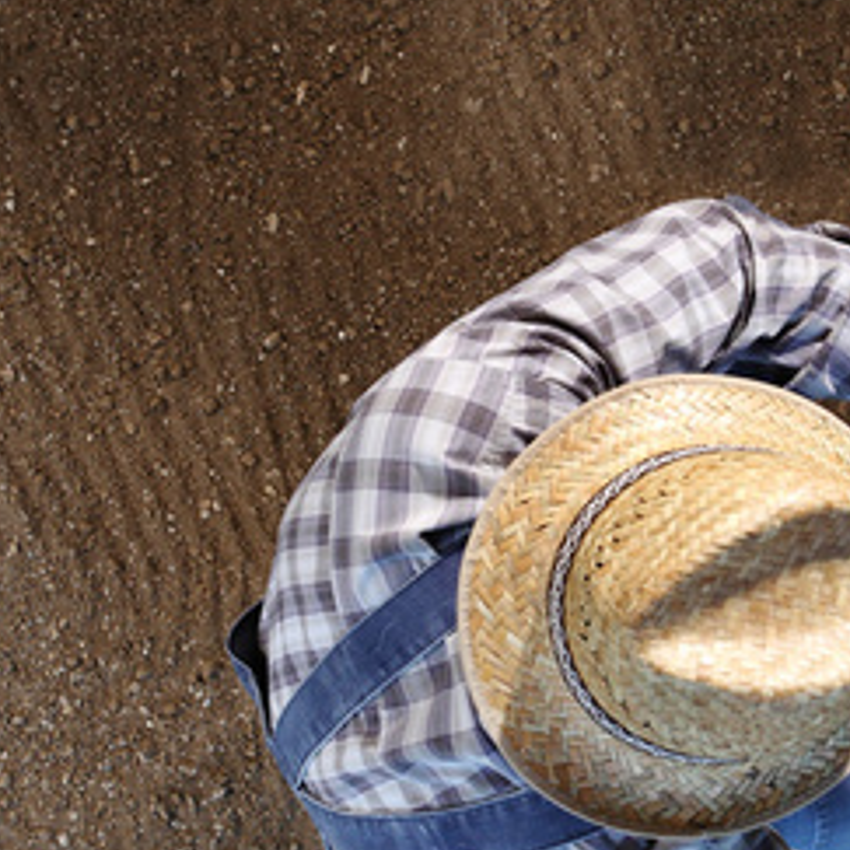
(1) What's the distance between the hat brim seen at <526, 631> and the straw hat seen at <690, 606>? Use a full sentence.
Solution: A straight line from the hat brim seen at <526, 631> to the straw hat seen at <690, 606> would be 14 cm long.
